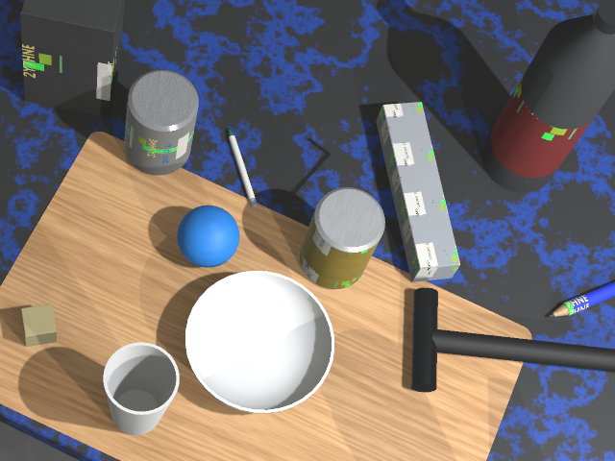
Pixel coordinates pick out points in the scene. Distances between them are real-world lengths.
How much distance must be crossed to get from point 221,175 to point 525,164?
0.338m

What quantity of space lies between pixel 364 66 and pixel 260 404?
1.456ft

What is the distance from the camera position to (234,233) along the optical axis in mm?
1450

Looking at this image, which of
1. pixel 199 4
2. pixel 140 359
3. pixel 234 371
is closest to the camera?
pixel 140 359

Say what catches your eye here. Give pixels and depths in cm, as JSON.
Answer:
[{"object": "ball", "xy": [208, 236], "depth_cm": 143.3}, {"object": "can", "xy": [341, 237], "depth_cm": 140.5}]

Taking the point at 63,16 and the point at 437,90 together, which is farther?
the point at 437,90

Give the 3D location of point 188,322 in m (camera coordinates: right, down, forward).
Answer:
(-0.122, 0.094, 1.414)

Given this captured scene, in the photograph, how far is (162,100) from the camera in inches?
56.60

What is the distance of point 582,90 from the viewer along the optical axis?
54.28 inches

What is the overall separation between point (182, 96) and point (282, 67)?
0.200 m

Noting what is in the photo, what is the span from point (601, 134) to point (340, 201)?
0.392 metres

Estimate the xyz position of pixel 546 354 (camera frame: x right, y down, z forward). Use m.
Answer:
(0.257, 0.134, 1.482)

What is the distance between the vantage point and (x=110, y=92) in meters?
1.499

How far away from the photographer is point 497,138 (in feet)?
5.062

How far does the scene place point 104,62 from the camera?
1.438 meters

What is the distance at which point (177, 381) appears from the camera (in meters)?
1.315

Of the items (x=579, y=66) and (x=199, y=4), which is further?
(x=199, y=4)

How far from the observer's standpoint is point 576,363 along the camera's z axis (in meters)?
1.489
